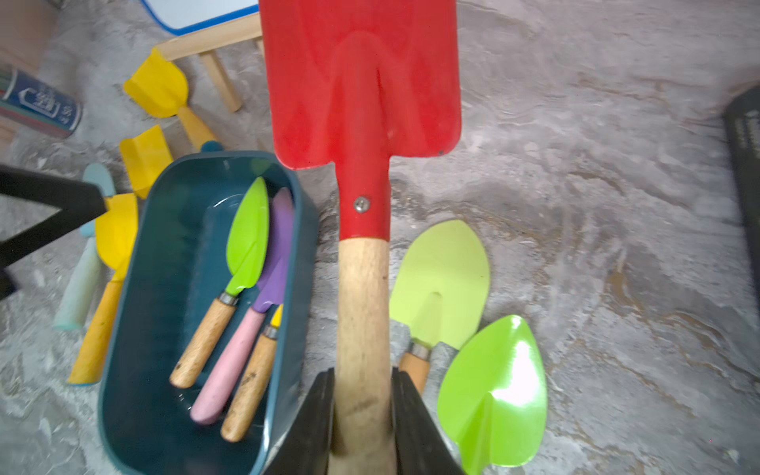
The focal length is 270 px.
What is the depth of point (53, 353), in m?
0.336
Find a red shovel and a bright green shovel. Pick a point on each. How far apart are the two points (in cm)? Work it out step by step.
Red shovel: at (362, 61), depth: about 9.4 cm
Bright green shovel: at (492, 396), depth: about 20.3 cm
Difference in the image plane: about 19.9 cm
Depth difference = 20.3 - 9.4 = 10.9 cm
Total distance = sqrt(difference in the image plane^2 + depth difference^2) = sqrt(19.9^2 + 10.9^2) = 22.7 cm
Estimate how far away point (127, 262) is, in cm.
32.3
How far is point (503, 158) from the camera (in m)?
0.237
